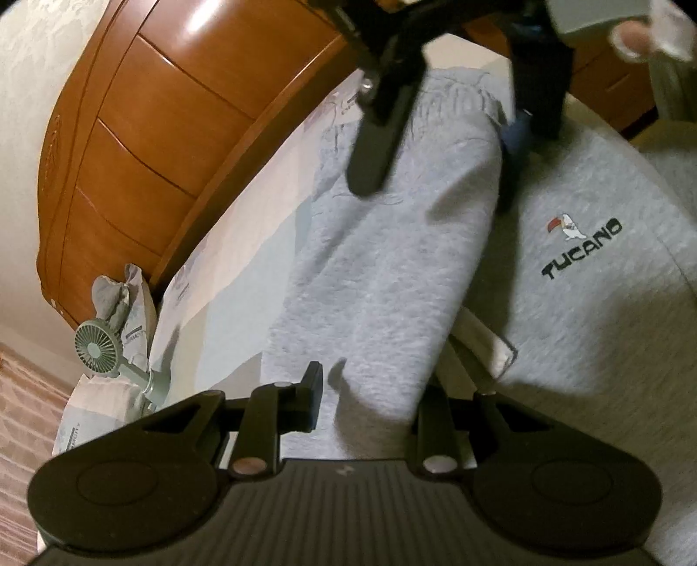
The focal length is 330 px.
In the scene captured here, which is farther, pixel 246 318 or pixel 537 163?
pixel 246 318

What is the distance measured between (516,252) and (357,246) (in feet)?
0.327

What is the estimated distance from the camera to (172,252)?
815mm

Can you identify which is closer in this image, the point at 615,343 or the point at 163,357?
the point at 615,343

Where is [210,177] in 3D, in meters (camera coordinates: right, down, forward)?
(-0.310, -0.271, 0.674)

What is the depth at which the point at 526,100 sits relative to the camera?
0.112 meters

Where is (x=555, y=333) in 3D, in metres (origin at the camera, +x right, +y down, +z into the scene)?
(0.088, 0.016, 0.114)

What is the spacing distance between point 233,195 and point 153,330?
1.524 feet

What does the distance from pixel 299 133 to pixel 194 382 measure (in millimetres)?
452

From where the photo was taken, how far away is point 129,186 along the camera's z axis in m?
0.684

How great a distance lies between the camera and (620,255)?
0.101 meters

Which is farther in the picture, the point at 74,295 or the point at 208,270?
the point at 74,295

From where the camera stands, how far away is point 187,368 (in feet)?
1.493

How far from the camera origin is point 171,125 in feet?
1.878

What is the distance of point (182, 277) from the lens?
0.779m

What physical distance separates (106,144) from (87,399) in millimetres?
626

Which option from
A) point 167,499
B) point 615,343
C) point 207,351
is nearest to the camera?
point 167,499

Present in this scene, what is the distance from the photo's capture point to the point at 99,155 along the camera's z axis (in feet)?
2.039

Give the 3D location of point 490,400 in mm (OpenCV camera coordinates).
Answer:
(44, 32, 87)

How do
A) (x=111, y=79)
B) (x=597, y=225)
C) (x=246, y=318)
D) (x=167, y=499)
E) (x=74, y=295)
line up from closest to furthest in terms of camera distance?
(x=167, y=499)
(x=597, y=225)
(x=246, y=318)
(x=111, y=79)
(x=74, y=295)

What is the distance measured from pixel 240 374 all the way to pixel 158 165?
0.616 m

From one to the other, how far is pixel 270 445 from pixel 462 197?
11.8 centimetres

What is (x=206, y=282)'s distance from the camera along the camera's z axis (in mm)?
558
